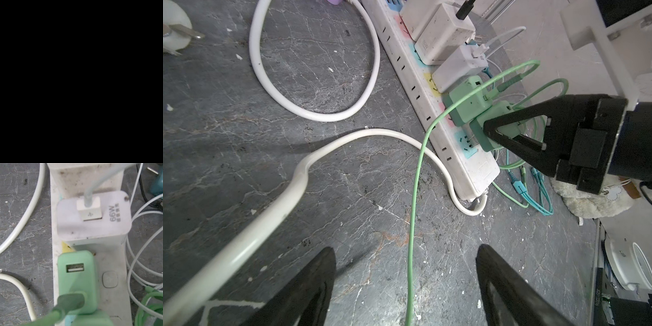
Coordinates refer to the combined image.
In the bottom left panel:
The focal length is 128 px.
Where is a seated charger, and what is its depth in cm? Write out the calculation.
Location: (77, 279)
Endpoints: (58, 284), (97, 280)
Size in the image = sqrt((97 - 58)^2 + (284 - 280)^2) = 39 px
True size: about 2.6 cm
Distance from the camera = focal length * true size / size in the image = 128 * 2.6 / 39 = 8.5 cm
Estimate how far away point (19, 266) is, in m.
0.168
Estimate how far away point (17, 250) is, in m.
0.170
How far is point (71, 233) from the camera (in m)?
0.086
